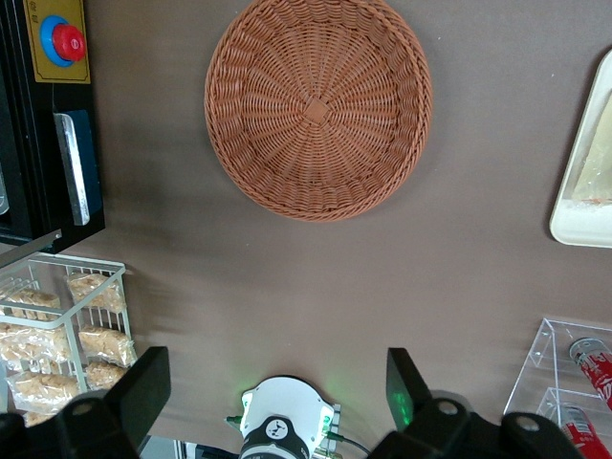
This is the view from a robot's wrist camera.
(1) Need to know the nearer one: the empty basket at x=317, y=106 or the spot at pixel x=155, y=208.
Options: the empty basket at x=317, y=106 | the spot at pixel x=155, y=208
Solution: the empty basket at x=317, y=106
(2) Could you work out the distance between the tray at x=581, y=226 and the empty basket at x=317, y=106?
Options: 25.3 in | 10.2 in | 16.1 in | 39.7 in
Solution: 16.1 in
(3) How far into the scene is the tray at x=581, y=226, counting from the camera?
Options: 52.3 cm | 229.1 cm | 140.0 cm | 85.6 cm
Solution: 52.3 cm
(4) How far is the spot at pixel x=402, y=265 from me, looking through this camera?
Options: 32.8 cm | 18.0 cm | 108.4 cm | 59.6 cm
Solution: 59.6 cm
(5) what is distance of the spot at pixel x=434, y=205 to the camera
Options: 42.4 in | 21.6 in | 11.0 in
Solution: 21.6 in
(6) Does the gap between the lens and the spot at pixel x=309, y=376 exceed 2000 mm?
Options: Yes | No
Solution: No
